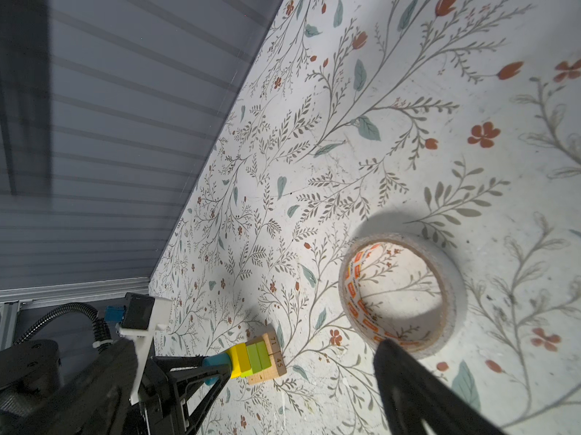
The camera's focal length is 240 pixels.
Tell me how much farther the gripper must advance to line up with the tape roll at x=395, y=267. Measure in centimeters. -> approximately 10.8 centimeters
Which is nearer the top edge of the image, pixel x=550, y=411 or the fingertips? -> the fingertips
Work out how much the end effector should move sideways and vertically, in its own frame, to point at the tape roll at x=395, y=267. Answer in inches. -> right by 4.9 inches, then down by 1.9 inches
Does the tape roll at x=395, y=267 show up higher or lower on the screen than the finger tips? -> higher
